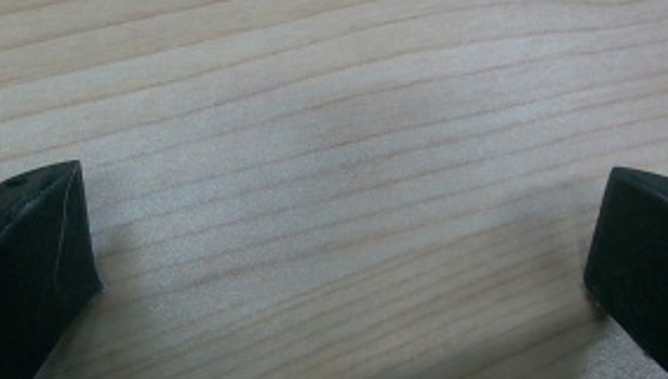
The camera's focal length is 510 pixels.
Prompt: how far is the spot at pixel (544, 57) from the spot at pixel (309, 234) in real life
[centimeters] A rough figure will do. Digits only.
Response: 7

Prompt: how far is the spot at pixel (10, 121) from the spot at pixel (600, 104) in real life
[centimeters] A rough figure will do. Digits only.
Response: 13

Prompt: how far is the spot at pixel (615, 351) from the spot at pixel (648, 333) in real life
[centimeters] A rough figure will do. Digits only.
Response: 2

Prompt: Estimate the camera's range to the spot at pixel (518, 191). [centimeters] A rough figure will do. Digits only.
Response: 11

Prompt: Which is further off, the spot at pixel (648, 333) or the spot at pixel (600, 104)?
Response: spot at pixel (600, 104)

Prompt: From where this photo was taken, how far away is the spot at pixel (615, 351) in centimeters? A rough figure will do. Digits only.
Response: 10

Prompt: i need the depth for the spot at pixel (309, 234)
[centimeters] A rough figure will do. Digits only.
Response: 10

